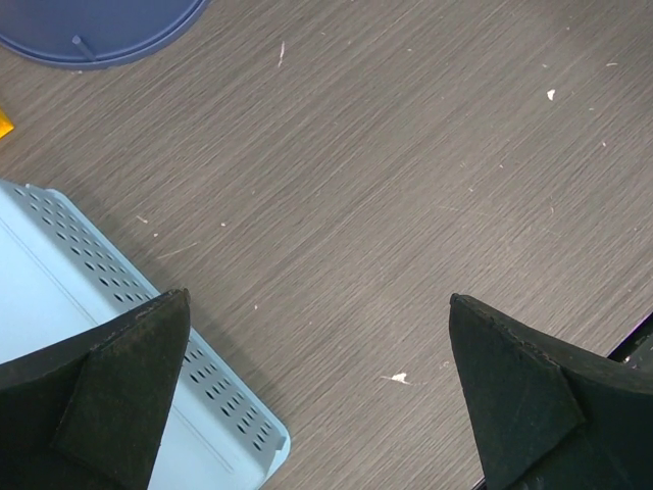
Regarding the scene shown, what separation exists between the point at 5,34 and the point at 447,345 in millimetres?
441

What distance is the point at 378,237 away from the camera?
36.5 cm

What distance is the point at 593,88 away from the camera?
1.283ft

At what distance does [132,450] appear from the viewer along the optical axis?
105 mm

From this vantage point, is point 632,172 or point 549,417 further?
point 632,172

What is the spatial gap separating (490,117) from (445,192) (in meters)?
0.080

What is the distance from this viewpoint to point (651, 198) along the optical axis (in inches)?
14.83

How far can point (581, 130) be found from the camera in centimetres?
38.4

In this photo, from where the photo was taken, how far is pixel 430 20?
0.397 m

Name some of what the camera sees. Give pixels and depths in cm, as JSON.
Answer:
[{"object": "small light-blue basket", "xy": [4, 286], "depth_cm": 26.8}]

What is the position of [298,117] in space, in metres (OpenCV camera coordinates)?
(-0.024, -0.109, 0.380)

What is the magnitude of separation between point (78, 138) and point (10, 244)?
0.134m

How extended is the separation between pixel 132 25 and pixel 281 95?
0.435ft

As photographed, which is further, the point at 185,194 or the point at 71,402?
the point at 185,194

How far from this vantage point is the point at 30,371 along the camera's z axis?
7.9 centimetres

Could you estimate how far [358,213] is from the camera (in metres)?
0.368

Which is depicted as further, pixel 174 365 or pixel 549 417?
pixel 174 365

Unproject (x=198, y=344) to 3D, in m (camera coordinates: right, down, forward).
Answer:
(-0.100, 0.078, 0.344)
